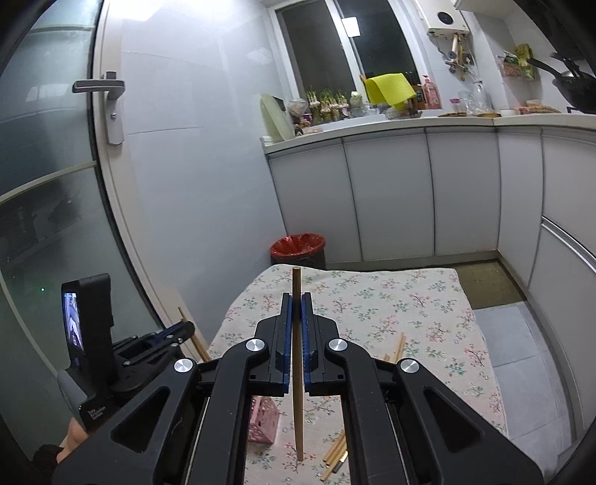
Checking point <477, 360> against point <317, 52>, the one with less depth is point <477, 360>.
The distance from the camera to point <265, 170> comes out to 1.117 m.
Looking at point <325, 91> and point <132, 359>, the camera sits closer to point <132, 359>.
The distance from the camera to point <413, 158> is 0.906 m.
